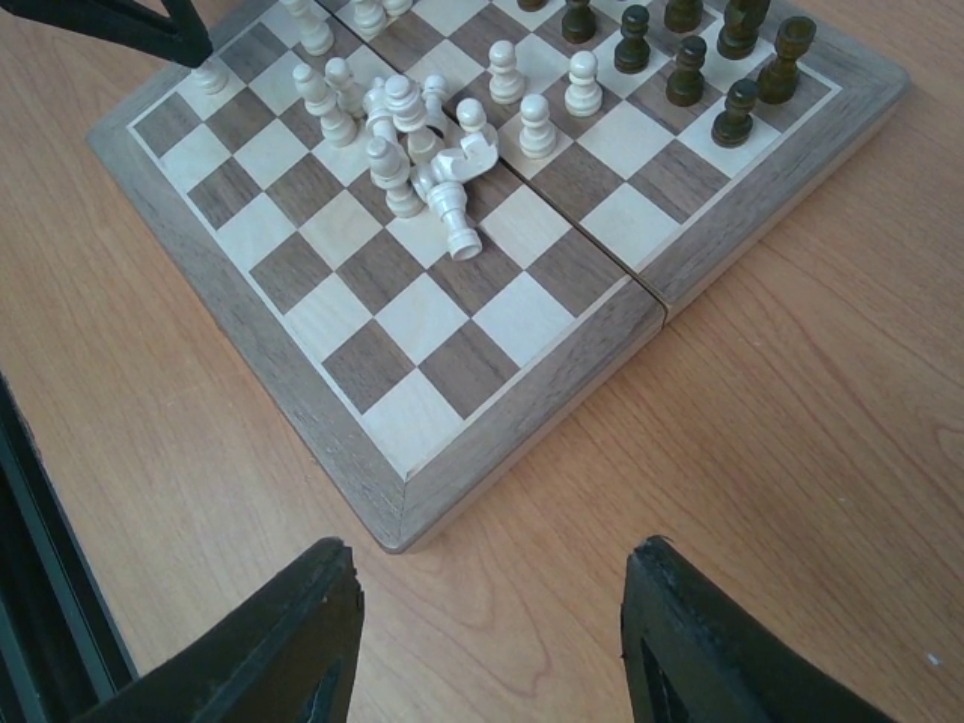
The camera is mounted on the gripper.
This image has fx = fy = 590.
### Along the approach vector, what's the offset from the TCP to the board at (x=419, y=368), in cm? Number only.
14.4

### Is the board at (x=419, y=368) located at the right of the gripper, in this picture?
no

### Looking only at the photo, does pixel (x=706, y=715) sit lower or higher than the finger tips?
lower

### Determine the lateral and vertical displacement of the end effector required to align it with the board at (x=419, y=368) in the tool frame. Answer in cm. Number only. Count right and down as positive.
-2.9, 3.6

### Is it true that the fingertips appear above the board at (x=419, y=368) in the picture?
no

